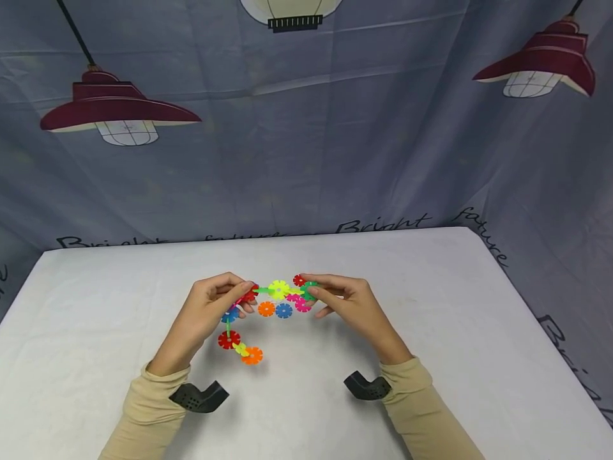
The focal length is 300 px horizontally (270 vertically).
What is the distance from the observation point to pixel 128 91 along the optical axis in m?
0.361

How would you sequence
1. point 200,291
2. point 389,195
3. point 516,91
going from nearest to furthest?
point 200,291
point 516,91
point 389,195

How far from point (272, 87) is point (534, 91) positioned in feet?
1.428

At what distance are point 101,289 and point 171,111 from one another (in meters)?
0.431

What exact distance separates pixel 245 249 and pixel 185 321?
0.311 metres

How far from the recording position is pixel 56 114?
369 millimetres

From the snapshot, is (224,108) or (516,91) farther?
(516,91)

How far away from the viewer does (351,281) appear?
43.4 cm

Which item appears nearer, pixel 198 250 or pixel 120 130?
pixel 120 130

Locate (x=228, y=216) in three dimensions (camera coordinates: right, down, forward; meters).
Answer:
(-0.160, -0.031, 0.606)

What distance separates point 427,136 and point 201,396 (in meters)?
0.566

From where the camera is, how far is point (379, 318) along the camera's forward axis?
418mm

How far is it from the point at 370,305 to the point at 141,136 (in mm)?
419

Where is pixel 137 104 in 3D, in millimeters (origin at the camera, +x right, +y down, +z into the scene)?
(-218, -180, 376)

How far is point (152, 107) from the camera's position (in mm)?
382

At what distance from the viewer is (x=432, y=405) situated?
0.375m

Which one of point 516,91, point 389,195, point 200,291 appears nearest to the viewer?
point 200,291

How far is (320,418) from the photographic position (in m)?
0.468

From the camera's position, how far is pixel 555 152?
1.635 ft

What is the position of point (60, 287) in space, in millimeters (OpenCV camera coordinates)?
(-499, 130, 580)

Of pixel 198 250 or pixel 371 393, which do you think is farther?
pixel 198 250

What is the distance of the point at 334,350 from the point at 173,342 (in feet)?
0.929

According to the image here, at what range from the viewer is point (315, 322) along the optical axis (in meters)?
0.568
